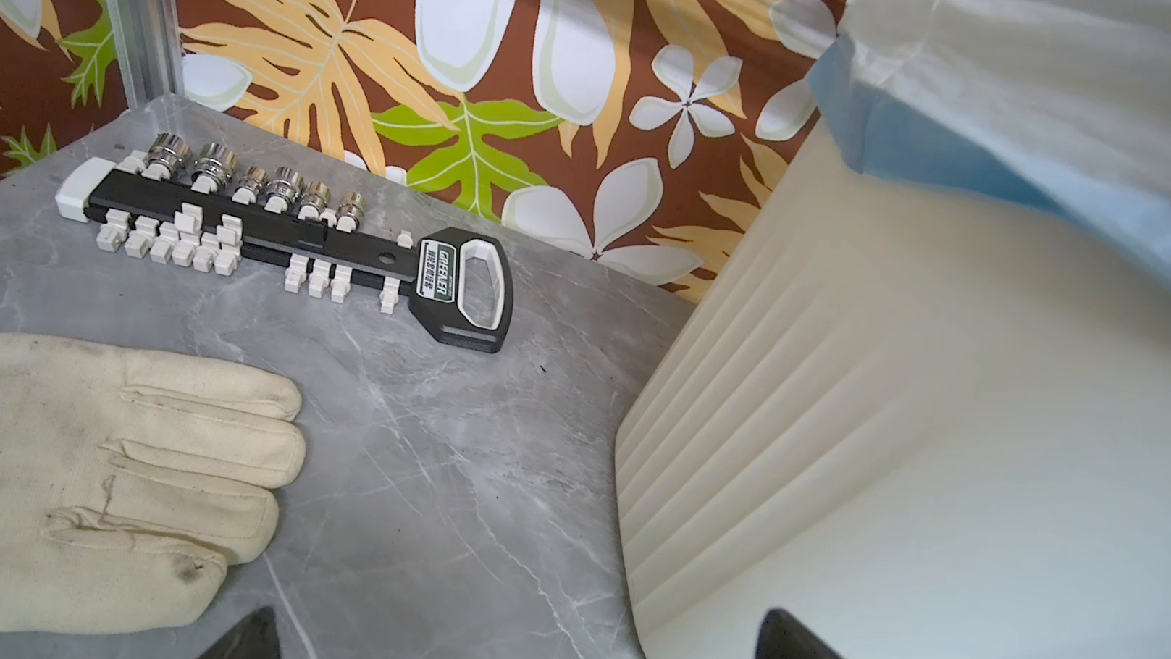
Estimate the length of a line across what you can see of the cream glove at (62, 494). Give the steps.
Physical size ≈ 13.8 cm
Opposite edges: (62, 339), (62, 631)
Size in the image = 631 - 339 = 292 px
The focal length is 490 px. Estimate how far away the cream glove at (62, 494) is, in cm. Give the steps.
Depth = focal length * physical size / size in the image = 490 * 13.8 / 292 = 23.2 cm
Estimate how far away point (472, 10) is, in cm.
42.2
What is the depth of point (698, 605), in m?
0.224
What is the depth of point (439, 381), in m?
0.351
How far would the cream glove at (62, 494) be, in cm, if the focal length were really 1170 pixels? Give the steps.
Depth = focal length * physical size / size in the image = 1170 * 13.8 / 292 = 55.3 cm
